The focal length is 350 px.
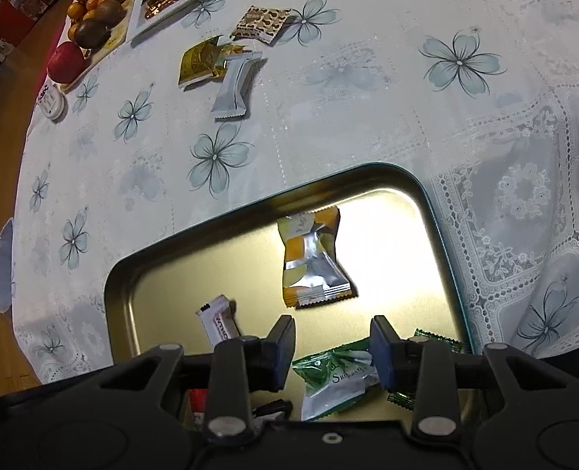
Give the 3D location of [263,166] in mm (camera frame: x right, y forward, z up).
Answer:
(-24, 325, 62)

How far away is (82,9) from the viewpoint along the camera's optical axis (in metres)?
0.557

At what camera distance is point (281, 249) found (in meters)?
0.294

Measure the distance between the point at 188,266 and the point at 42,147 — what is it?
472 mm

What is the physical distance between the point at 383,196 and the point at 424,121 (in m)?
0.077

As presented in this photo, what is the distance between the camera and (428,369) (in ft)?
0.248

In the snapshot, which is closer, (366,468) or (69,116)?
(366,468)

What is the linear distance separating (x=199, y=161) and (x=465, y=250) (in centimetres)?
26.7

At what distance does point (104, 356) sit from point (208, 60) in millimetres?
379

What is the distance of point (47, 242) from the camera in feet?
1.513

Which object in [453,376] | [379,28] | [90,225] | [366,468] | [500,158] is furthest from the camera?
[90,225]

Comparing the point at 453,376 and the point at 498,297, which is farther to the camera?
the point at 498,297

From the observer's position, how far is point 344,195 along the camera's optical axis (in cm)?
27.9

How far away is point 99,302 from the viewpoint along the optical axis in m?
0.386

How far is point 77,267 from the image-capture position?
0.414 metres

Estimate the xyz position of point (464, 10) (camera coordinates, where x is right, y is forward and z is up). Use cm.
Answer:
(17.1, 28.2, 23.2)

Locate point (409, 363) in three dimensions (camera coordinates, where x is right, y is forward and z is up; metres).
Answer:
(0.033, 0.094, -0.037)

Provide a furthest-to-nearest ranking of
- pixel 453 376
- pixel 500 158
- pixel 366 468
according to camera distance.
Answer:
pixel 500 158, pixel 453 376, pixel 366 468

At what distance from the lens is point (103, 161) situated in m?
0.436

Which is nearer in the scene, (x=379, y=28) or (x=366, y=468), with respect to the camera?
(x=366, y=468)

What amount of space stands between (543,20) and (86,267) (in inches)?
23.29

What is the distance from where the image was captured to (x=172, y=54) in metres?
0.432

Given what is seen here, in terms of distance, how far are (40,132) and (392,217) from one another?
0.677 m
